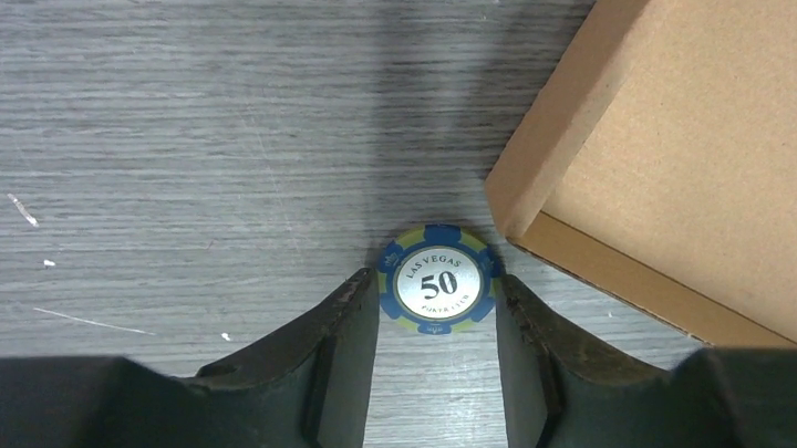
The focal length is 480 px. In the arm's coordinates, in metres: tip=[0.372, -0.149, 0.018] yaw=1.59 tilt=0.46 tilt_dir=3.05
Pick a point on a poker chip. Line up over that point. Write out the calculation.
Poker chip: at (438, 283)
Going straight down, the gripper lands at: (434, 281)
Offset right in the picture ≈ 0.001 m
Offset up in the picture ≈ 0.000 m
Picture right, in the arm's axes = (cos(yaw), sin(yaw)) = (cos(1.59), sin(1.59)) = (-0.019, 1.000)
Picture up, in the arm's axes = (-sin(yaw), cos(yaw)) = (-1.000, -0.019)
Move = offset right × picture right + offset up × picture up = 0.001 × (-0.019, 1.000) + 0.000 × (-1.000, -0.019) = (0.000, 0.001) m
Goal = tip + move = (0.372, -0.149) + (0.000, 0.001) = (0.372, -0.148) m
Length of the move = √(0.000² + 0.001²) = 0.001 m
Lined up to begin with (within 0.02 m)? 0.001 < 0.02, so yes
